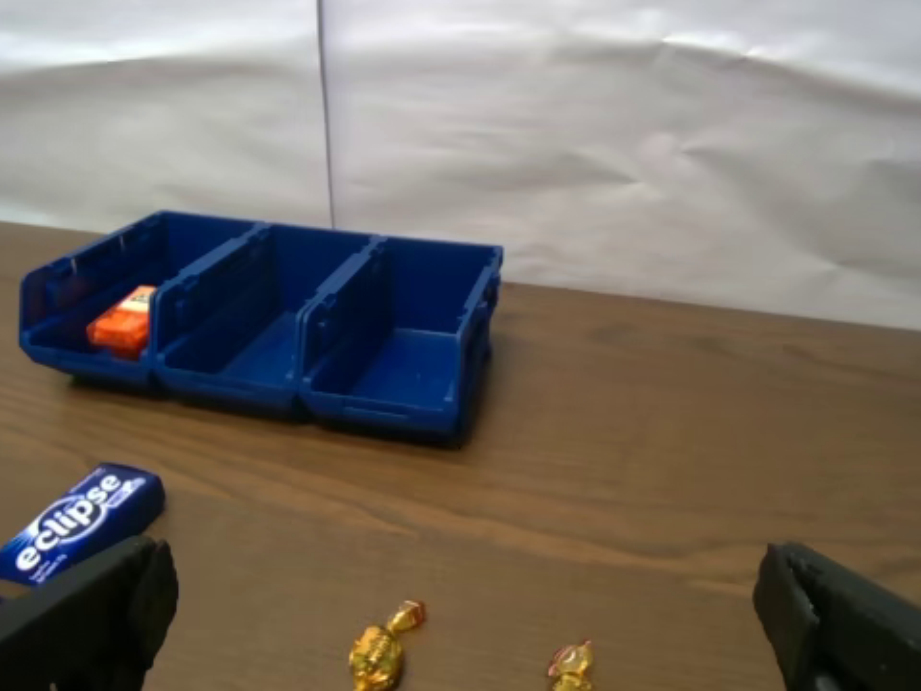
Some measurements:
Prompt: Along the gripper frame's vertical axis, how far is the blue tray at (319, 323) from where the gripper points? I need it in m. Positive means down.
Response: 0.091

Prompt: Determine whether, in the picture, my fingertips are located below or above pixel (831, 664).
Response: above

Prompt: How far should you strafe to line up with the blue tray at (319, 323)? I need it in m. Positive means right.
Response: -0.097

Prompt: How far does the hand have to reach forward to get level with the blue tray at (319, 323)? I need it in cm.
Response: 26.6

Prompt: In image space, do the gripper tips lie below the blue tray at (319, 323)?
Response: yes

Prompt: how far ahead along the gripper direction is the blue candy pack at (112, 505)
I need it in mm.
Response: 154

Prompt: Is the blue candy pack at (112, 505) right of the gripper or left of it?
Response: left

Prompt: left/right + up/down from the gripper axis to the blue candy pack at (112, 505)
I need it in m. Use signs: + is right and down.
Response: (-0.177, 0.135)

